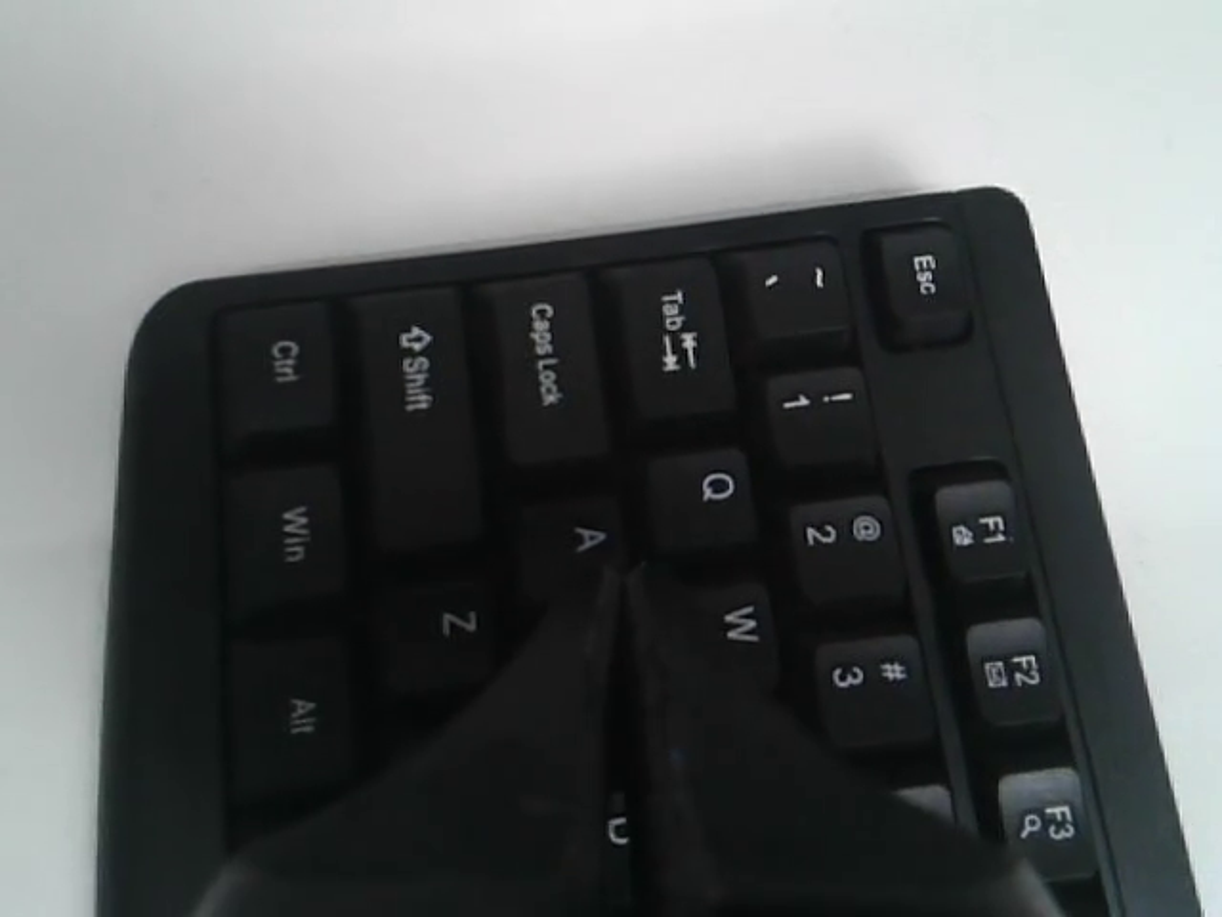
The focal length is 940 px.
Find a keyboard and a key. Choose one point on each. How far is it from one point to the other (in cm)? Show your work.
Keyboard: at (442, 402), depth ≈ 13.4 cm
Key: at (587, 541), depth ≈ 13.0 cm
Difference in the image plane ≈ 2.8 cm
Depth difference = 13.4 − 13.0 = 0.4 cm
Total distance = √(difference in the image plane² + depth difference²) = √(2.8² + 0.4²) = 2.8 cm
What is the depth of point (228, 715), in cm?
12.6
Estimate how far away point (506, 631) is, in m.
0.13
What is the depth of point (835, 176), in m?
0.16
